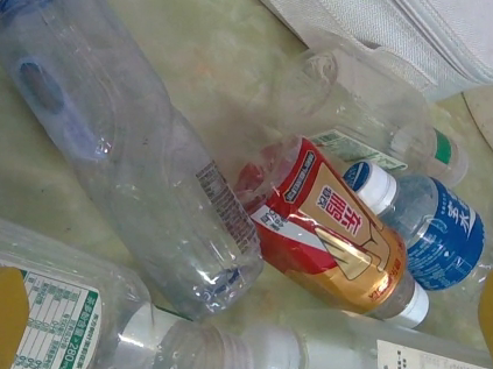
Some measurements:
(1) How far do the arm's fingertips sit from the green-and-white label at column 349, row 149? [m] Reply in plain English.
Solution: Close to 0.195 metres.
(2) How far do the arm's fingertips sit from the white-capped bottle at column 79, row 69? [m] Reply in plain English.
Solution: Close to 0.130 metres.
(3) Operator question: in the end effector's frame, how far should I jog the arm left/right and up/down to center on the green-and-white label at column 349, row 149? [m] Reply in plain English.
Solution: Move the gripper 0.058 metres right and 0.080 metres down.
